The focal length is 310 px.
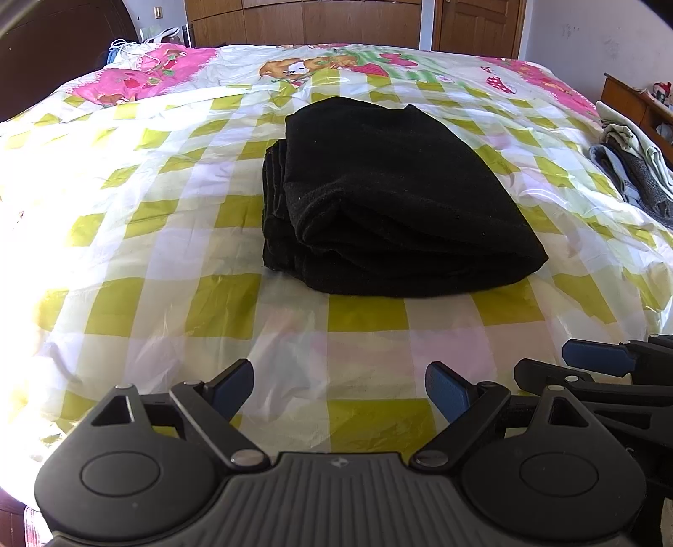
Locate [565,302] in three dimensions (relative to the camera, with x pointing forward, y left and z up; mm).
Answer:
(206, -183, -8)

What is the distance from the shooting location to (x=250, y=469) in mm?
57

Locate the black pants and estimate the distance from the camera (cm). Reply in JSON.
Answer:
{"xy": [387, 202], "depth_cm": 18.7}

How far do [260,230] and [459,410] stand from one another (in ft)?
0.750

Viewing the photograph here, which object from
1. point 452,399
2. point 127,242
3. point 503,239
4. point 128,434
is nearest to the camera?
point 128,434

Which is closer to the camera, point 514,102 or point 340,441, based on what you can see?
point 340,441

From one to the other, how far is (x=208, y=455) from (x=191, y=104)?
2.046ft

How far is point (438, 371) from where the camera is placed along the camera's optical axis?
131mm

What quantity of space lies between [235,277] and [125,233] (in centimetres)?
16.0

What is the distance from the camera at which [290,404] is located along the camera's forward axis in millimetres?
185

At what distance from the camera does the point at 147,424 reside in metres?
0.064

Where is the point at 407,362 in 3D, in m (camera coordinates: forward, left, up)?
(0.196, -0.044, -0.045)

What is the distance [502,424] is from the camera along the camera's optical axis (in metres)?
0.081

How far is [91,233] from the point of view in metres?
0.283

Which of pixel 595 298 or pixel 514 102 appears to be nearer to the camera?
pixel 595 298

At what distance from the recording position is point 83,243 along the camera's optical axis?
0.900 ft

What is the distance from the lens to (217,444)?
0.063m

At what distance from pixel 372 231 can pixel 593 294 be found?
216 millimetres
